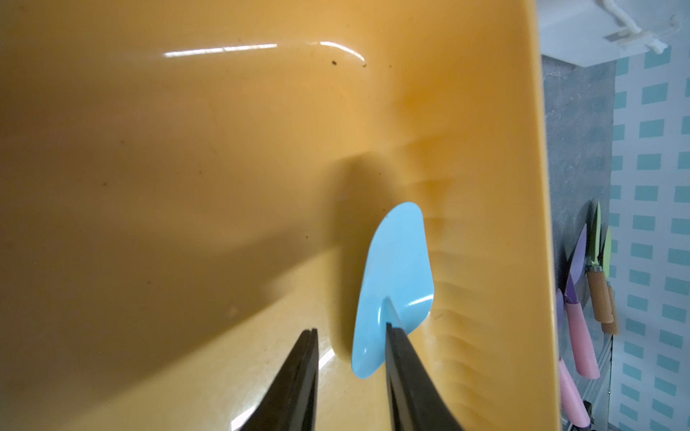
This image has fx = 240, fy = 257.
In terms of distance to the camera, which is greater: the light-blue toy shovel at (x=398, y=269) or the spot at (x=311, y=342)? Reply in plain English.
I think the light-blue toy shovel at (x=398, y=269).

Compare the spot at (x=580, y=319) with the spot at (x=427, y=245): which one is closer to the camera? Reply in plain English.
The closer one is the spot at (x=427, y=245).

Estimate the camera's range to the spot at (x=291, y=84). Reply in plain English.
The camera is 10.3 cm from the spot at (x=291, y=84).

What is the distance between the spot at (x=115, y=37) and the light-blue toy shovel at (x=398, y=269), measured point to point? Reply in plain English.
About 13.9 cm apart.

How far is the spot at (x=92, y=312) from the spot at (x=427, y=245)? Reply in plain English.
Just about 15.3 cm.

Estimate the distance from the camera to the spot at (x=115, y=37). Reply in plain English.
I'd estimate 6.8 cm.

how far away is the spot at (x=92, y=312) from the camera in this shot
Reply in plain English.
The camera is 7.6 cm from the spot at (x=92, y=312).

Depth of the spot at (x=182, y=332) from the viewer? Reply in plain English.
The camera is 9.0 cm from the spot at (x=182, y=332).

